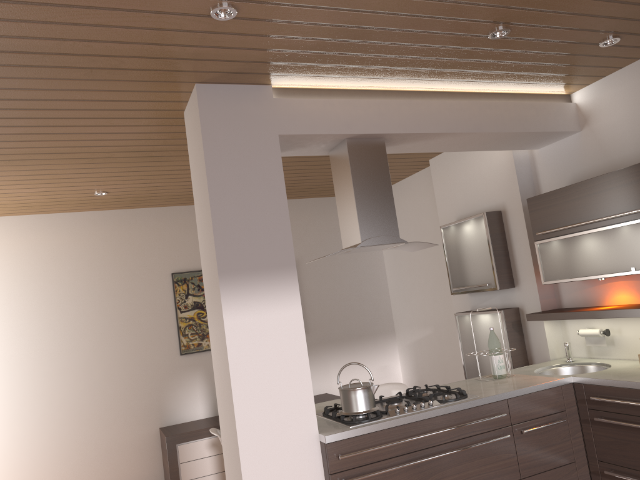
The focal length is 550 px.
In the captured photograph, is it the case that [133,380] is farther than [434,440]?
Yes

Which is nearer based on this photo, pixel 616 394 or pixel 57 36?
pixel 57 36

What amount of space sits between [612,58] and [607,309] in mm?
1485

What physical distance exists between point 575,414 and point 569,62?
80.2 inches

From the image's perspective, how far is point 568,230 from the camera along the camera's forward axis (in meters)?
3.50

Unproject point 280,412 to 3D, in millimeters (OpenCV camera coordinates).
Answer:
(-188, 829, 2667)

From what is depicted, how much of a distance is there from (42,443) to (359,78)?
13.6 ft

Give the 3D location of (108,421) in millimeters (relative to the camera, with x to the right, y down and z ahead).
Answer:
(-1921, 1648, 5032)

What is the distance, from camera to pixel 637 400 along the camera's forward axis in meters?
2.88

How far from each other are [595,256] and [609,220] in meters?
0.24

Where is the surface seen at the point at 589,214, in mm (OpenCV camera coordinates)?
(1626, -153, 3350)

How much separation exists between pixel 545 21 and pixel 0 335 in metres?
4.81

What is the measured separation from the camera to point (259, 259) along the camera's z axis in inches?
108

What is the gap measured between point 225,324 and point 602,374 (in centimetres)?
220

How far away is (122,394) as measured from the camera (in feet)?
16.8

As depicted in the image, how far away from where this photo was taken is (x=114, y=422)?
5050 mm

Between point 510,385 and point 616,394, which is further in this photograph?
point 510,385

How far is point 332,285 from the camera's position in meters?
6.07

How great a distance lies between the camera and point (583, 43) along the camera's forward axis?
295cm

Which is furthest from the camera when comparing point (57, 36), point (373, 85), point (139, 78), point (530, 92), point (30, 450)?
point (30, 450)

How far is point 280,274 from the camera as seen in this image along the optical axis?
9.11 feet

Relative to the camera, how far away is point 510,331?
414 centimetres

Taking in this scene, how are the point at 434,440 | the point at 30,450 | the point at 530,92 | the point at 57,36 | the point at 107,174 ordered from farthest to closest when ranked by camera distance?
the point at 30,450, the point at 107,174, the point at 530,92, the point at 434,440, the point at 57,36
